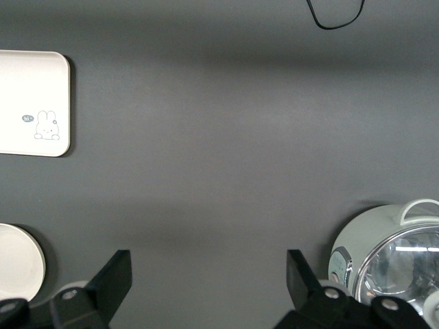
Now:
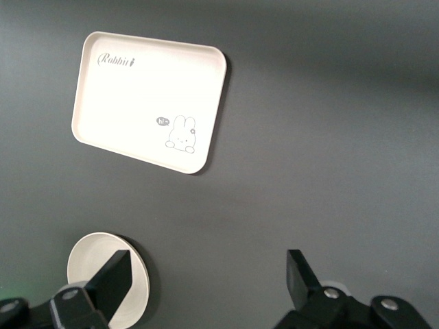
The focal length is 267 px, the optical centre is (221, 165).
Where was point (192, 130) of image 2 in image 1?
[54, 121]
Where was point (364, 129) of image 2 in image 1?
[176, 97]
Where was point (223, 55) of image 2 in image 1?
[64, 57]
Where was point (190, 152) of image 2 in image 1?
[56, 139]
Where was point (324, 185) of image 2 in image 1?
[159, 143]
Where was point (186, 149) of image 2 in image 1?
[52, 138]
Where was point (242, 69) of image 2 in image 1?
[82, 66]
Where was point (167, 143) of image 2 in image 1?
[35, 136]
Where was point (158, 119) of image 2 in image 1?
[24, 117]
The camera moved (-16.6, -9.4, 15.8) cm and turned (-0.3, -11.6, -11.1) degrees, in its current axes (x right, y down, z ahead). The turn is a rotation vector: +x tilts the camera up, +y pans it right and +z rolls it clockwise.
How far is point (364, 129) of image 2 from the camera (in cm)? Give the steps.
In image 1: (176, 97)
Lens distortion: small
With the camera's turn undone = (176, 97) rotated by (0.3, 11.6, 11.1) degrees = (244, 94)
Parallax in x = 244 − 364 = -120 px
Pixels from centre = 244 − 221 = 23 px
Depth = (focal length × move right − pixels from centre × move ahead) ÷ parallax = (267 × (-16.6) − 23 × 15.8) ÷ (-120) = (-4432.2 − 363.4) ÷ (-120) = -4795.6 ÷ (-120) = 40.0 cm
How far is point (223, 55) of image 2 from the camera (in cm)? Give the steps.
In image 1: (64, 57)
Lens distortion: small
With the camera's turn undone = (64, 57) rotated by (0.3, 11.6, 11.1) degrees = (150, 43)
Parallax in x = 150 − 223 = -73 px
Pixels from centre = 150 − 221 = -71 px
Depth = (focal length × move right − pixels from centre × move ahead) ÷ parallax = (267 × (-16.6) − (-71) × 15.8) ÷ (-73) = (-4432.2 − (-1121.8)) ÷ (-73) = -3310.4 ÷ (-73) = 45.3 cm
